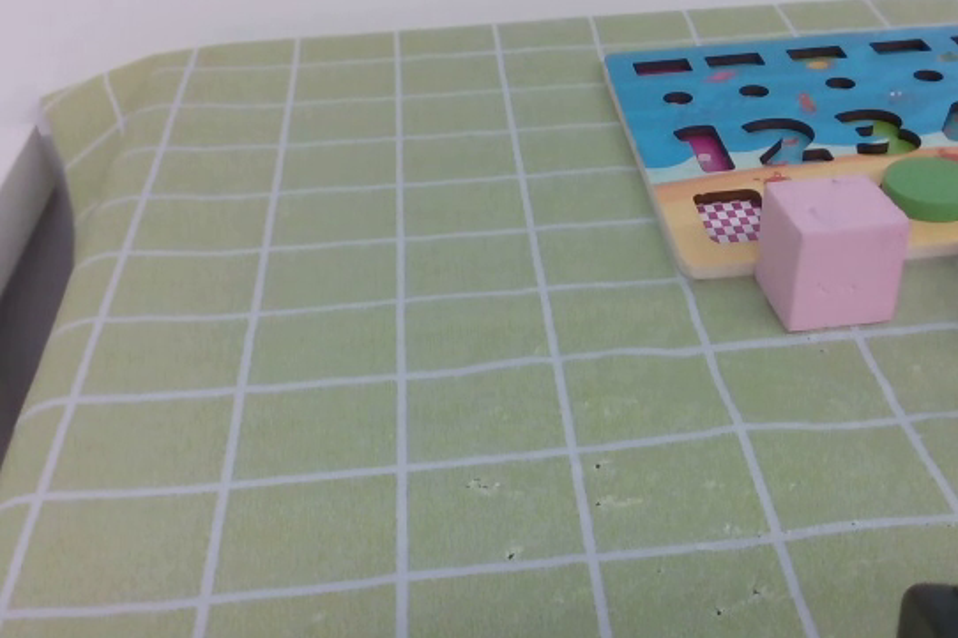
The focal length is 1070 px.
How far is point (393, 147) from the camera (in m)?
0.45
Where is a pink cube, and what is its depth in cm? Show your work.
Pixel: (835, 237)
Edge pixels: (759, 258), (907, 246)
Apparent size = sqrt((907 - 759)^2 + (258 - 246)^2) = 148 px
Real size ≈ 4.8 cm
Depth = focal length * real size / apparent size = 1070 * 4.8 / 148 = 34.7 cm
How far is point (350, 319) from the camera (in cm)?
35.2
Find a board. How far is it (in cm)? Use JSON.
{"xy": [720, 119], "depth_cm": 45.5}
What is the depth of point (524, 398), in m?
0.32
